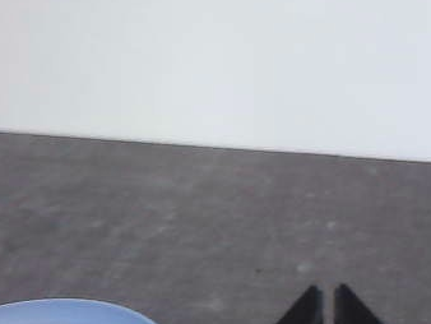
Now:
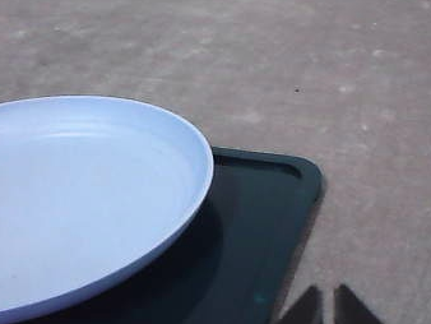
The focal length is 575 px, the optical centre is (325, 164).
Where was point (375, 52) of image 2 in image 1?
[329, 225]
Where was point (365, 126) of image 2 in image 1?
hidden
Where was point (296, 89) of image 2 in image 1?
[257, 270]
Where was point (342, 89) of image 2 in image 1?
[300, 269]
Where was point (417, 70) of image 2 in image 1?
[368, 245]
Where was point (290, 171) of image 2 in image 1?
out of view
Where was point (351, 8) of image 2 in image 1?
[305, 175]
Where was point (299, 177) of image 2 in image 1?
out of view
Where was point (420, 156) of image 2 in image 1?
out of view
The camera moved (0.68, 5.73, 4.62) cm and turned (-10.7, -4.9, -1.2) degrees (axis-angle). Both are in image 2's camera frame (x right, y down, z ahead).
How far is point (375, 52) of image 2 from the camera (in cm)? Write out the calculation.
Same point in image 1: (329, 225)
Lens distortion: small
With the camera's turn undone = (329, 225) rotated by (10.7, 4.9, 1.2) degrees = (378, 118)
Parallax in y = 118 - 52 = 66 px
Pixels from centre = 118 - 164 = -46 px
Depth = (focal length * move down - pixels from centre * move ahead) / parallax = (575 * 5.73 - (-46) * 4.62) / 66 = (3294.75 - (-212.52)) / 66 = 3507.27 / 66 = 53.1 cm
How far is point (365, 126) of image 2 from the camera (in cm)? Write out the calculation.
Same point in image 1: hidden, so can't triangulate
Depth by eye: about 42.3 cm
